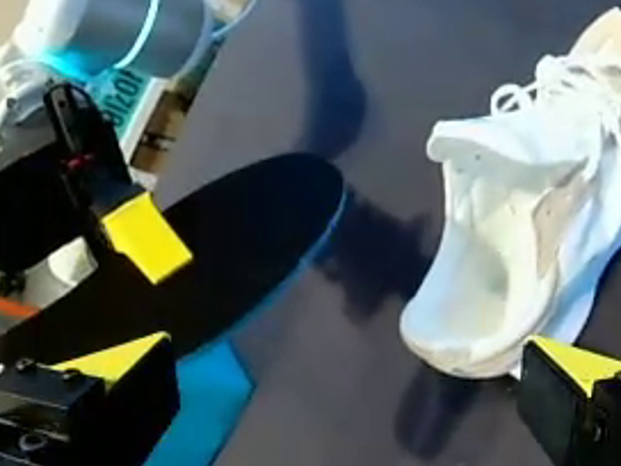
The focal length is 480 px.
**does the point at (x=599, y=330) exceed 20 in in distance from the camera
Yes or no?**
No.

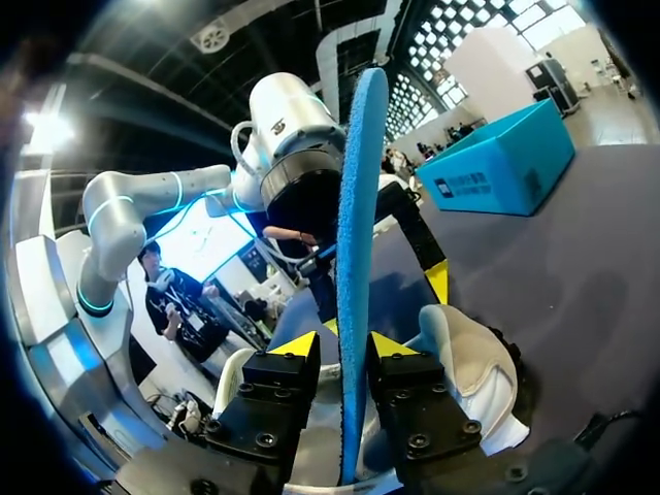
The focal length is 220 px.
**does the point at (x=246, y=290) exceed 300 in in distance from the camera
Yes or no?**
No.

